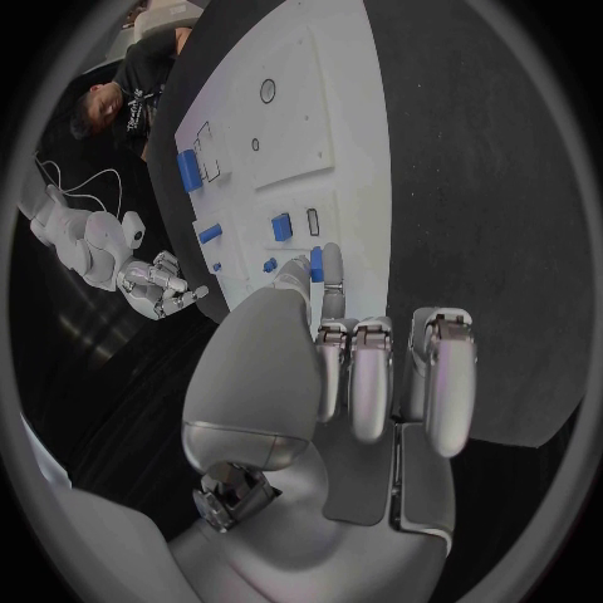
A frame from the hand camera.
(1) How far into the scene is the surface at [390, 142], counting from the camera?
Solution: About 4.4 inches.
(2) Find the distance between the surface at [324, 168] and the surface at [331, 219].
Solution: About 1.6 inches.
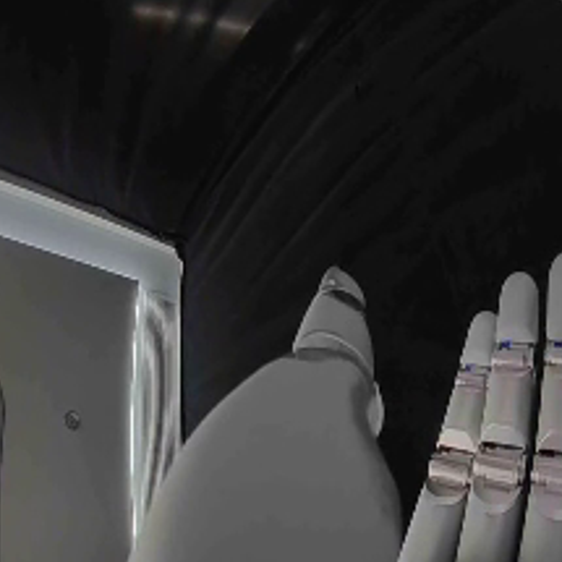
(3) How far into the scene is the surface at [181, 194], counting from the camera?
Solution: About 64.9 inches.
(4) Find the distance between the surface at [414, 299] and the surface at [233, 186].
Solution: About 38.9 inches.
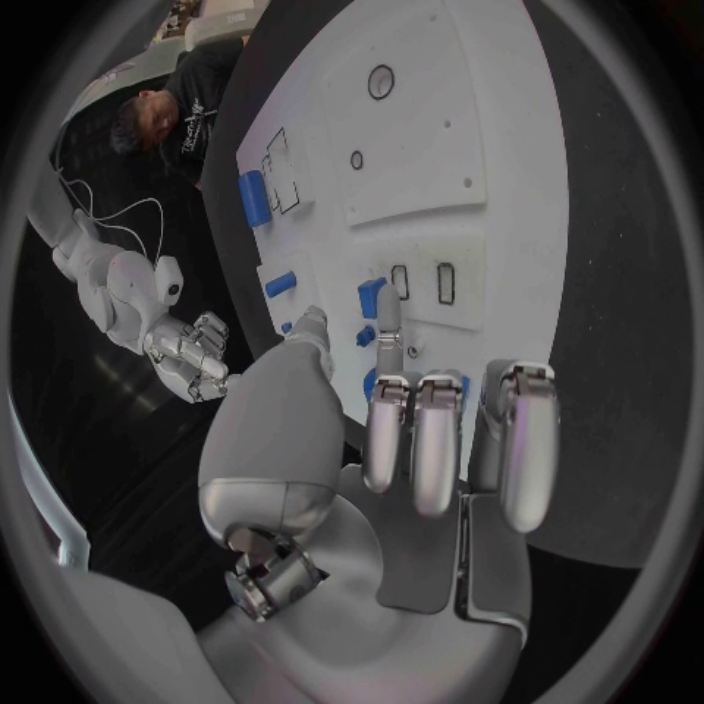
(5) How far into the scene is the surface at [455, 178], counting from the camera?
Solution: About 3.7 inches.
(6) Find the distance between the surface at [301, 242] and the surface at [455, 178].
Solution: About 6.9 inches.
